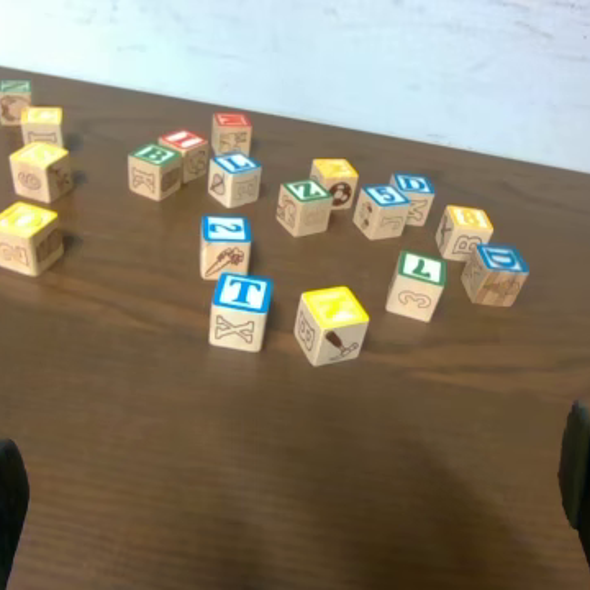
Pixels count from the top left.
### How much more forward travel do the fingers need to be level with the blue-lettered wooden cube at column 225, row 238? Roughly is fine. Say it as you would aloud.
Twenty-four centimetres.

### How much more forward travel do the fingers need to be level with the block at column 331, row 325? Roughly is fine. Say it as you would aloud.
Eighteen centimetres.

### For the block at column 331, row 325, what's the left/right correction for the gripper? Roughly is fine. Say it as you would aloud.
Right two centimetres.

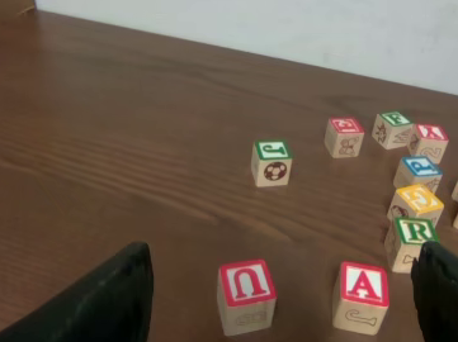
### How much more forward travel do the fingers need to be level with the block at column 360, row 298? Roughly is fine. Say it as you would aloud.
Eleven centimetres.

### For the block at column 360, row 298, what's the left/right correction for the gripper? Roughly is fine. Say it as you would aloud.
Right five centimetres.

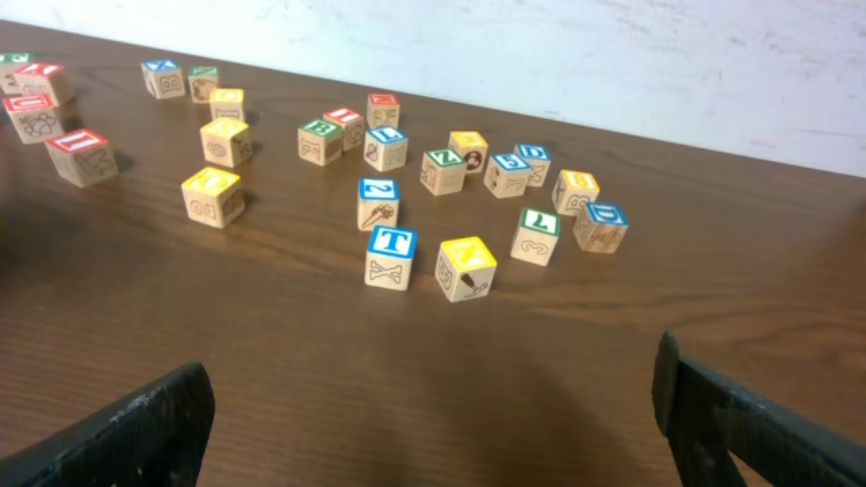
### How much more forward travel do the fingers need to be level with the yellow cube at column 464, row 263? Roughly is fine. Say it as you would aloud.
Eighteen centimetres.

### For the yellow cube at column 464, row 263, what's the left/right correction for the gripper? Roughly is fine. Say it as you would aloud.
Right two centimetres.

